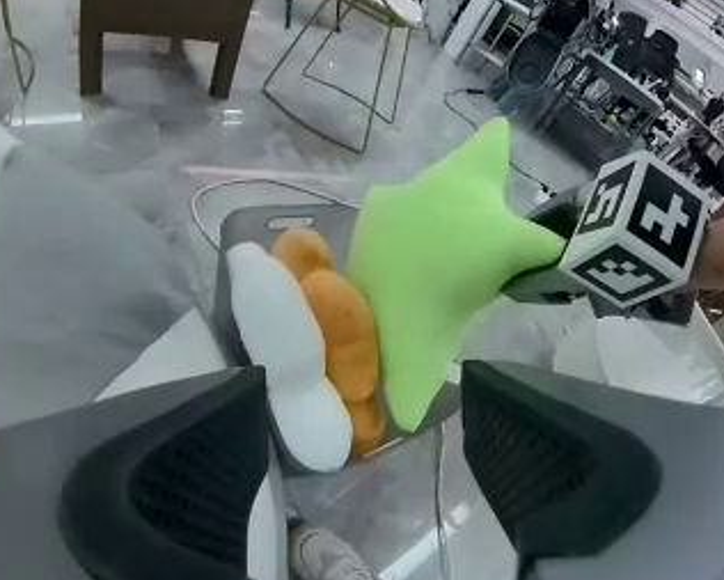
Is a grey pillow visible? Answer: yes
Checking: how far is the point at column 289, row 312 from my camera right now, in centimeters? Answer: approx. 35.2 cm
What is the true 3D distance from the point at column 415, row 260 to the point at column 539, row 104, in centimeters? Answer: approx. 296.9 cm
